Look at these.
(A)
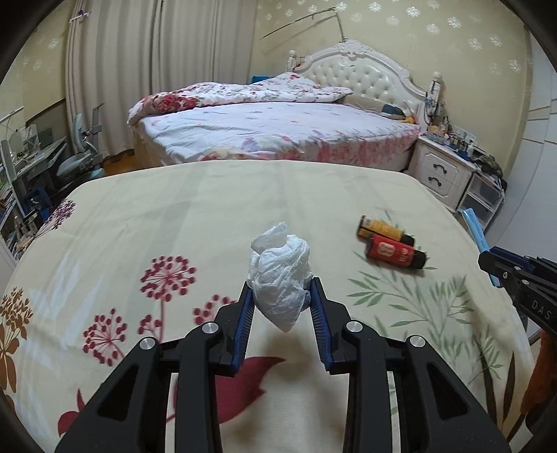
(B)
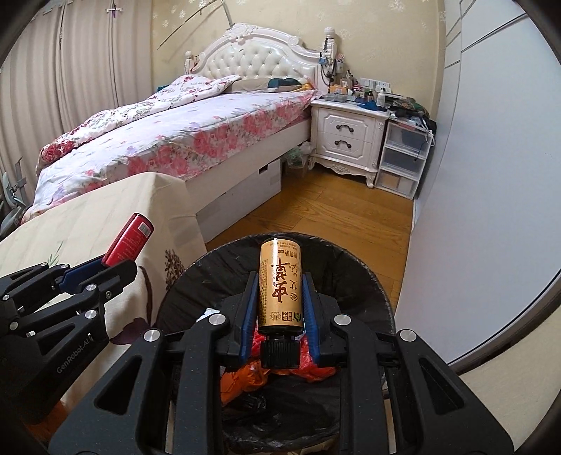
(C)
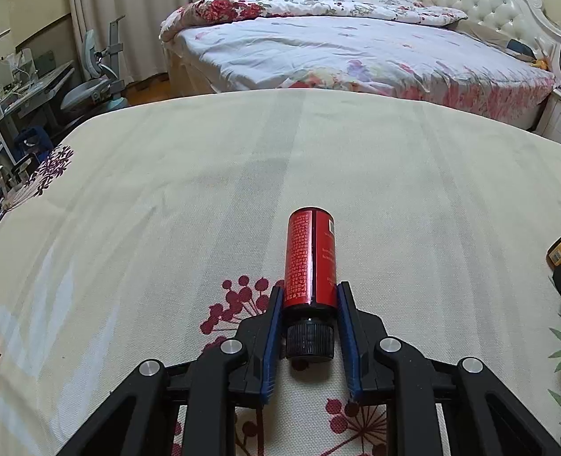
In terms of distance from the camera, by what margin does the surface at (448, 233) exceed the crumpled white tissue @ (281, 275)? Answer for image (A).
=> 0.16 m.
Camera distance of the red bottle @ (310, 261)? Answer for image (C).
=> Its depth is about 0.11 m.
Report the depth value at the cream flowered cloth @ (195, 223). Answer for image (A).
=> About 0.23 m.
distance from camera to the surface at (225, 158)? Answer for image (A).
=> The surface at (225, 158) sits about 0.37 m away.
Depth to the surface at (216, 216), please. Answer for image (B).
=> Roughly 1.03 m from the viewpoint.
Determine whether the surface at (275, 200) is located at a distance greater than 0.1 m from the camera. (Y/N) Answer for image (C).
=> Y
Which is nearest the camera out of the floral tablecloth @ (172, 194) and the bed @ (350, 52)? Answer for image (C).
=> I'd say the floral tablecloth.
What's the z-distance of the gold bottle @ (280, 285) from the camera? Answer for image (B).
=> Approximately 0.10 m.
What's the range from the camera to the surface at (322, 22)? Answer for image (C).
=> Close to 0.72 m.
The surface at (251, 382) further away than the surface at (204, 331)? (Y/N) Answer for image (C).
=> N
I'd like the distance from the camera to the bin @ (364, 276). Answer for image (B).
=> 0.25 m or so.
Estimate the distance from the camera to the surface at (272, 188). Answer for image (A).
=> It's roughly 0.30 m from the lens.
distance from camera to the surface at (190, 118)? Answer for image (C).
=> Somewhere near 0.25 m.
